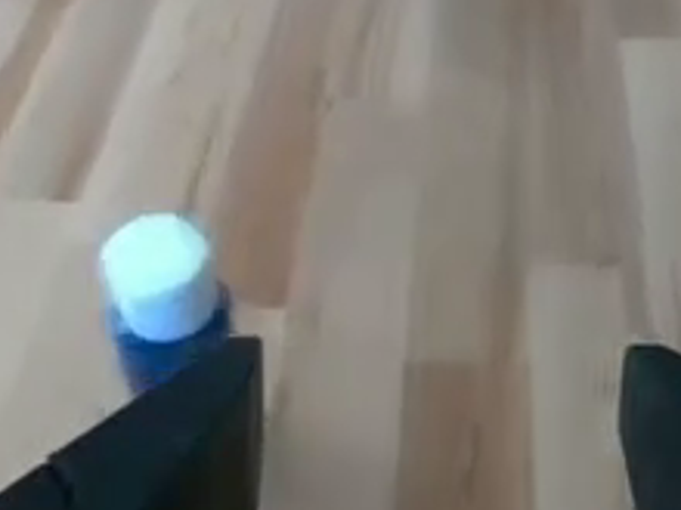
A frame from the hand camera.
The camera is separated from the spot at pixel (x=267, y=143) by 16.7 inches.
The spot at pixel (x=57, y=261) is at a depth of 15.1 inches.
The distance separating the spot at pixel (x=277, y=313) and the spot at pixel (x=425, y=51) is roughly 6.5 inches.
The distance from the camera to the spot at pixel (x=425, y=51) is 18.2 inches.
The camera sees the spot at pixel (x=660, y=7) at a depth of 19.0 inches.
